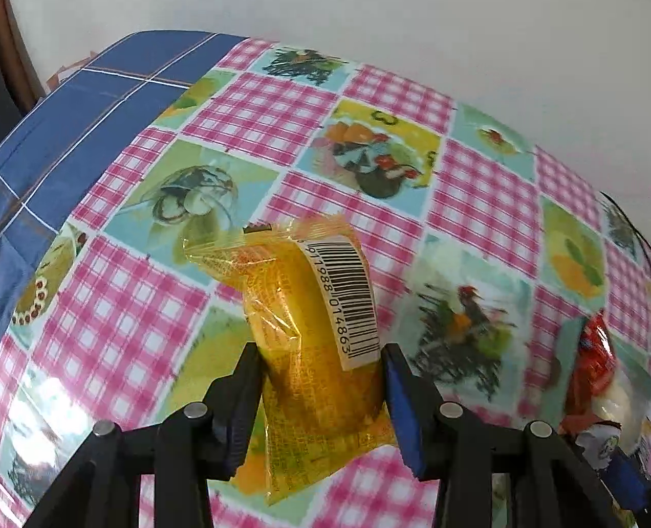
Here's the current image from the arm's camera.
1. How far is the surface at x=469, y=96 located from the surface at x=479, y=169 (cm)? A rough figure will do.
13 cm
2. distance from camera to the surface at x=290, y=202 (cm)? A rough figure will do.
25 cm
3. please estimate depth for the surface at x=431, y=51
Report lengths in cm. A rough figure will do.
31 cm
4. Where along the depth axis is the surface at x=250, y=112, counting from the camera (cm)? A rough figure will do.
28 cm
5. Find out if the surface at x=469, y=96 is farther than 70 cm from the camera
nope
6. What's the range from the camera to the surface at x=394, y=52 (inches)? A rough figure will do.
13 in
